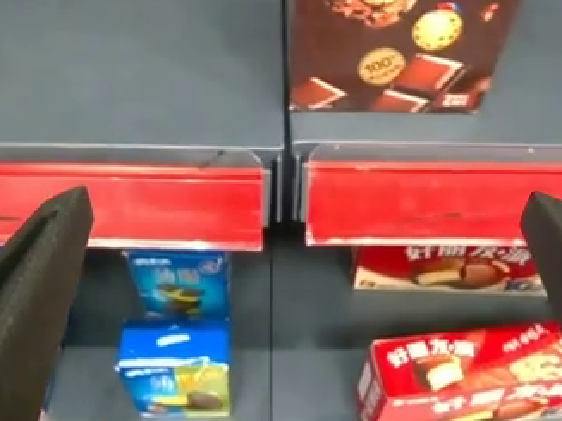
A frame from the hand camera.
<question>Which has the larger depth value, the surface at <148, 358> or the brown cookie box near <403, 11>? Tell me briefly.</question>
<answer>The surface at <148, 358>, I'd say.</answer>
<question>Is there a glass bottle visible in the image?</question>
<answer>No, there is no glass bottle visible in the image.</answer>
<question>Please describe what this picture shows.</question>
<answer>The picture shows gray shelves with red strips along the front edge, holding a brown box above and blue and red packaged snack boxes below, with dark gripper fingers visible at the left and right edges.</answer>
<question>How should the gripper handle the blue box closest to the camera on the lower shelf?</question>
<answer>The gripper should grasp the box gently by its opposite sides, applying only light pressure so that the packaging is not crushed.</answer>
